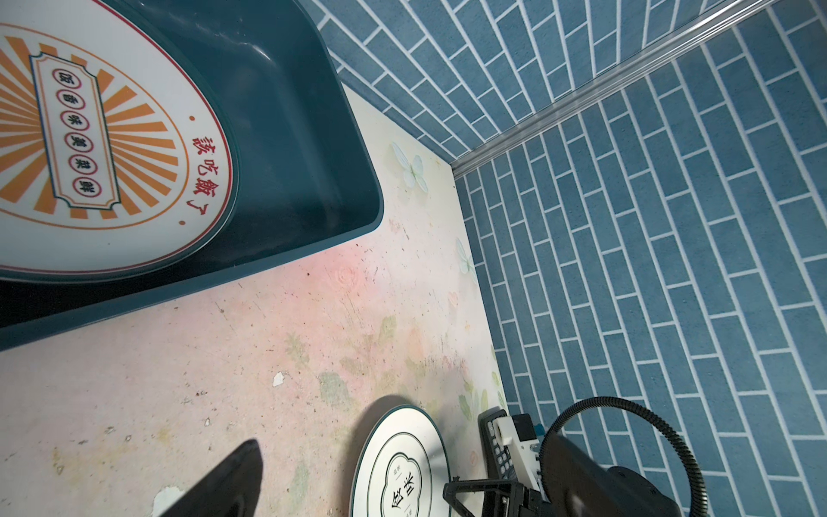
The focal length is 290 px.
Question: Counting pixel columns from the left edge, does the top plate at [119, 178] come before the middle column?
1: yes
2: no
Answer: 1

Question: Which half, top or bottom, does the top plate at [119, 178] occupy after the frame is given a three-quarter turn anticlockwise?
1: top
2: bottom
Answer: 1

